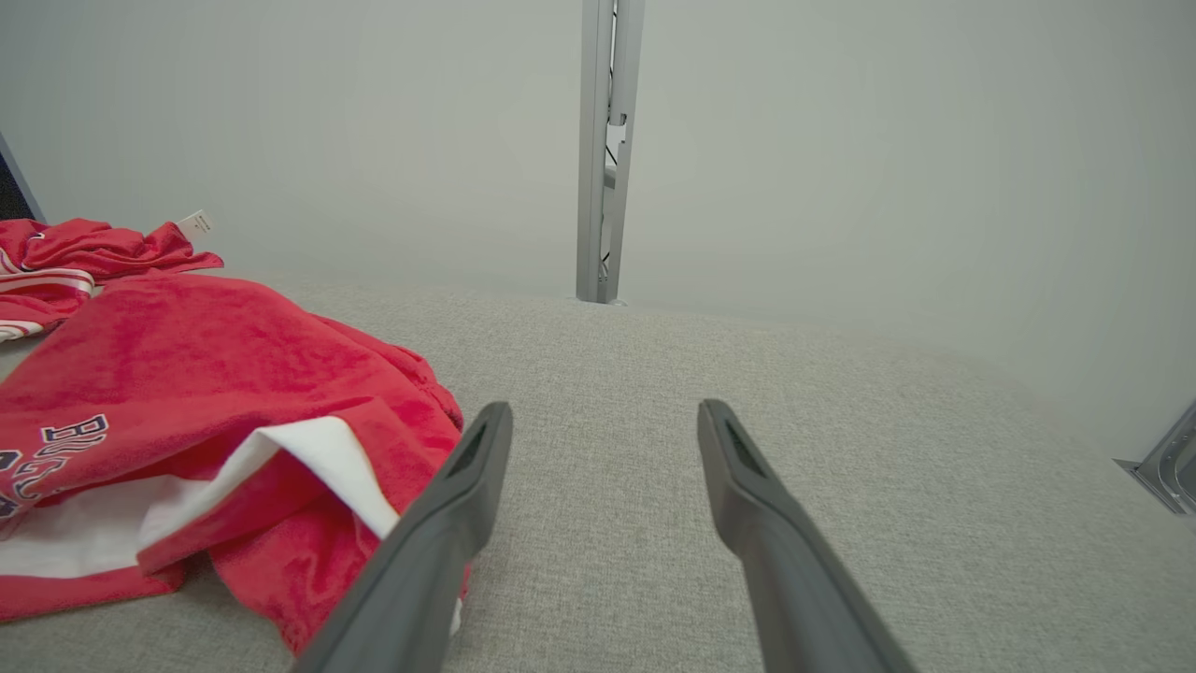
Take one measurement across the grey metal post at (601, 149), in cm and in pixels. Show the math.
True size: about 6.9 cm
Opposite edges: (579, 148), (630, 152)
Size in pixels = sqrt((630 - 579)^2 + (152 - 148)^2) = 51 px
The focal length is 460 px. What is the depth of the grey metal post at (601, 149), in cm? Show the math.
Distance = focal length * true size / size in pixels = 460 * 6.9 / 51 = 62.2 cm
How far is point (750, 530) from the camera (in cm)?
7.6
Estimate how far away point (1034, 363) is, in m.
0.676
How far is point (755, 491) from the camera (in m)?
0.078
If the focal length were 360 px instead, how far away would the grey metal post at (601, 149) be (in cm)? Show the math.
Distance = focal length * true size / size in pixels = 360 * 6.9 / 51 = 48.7 cm
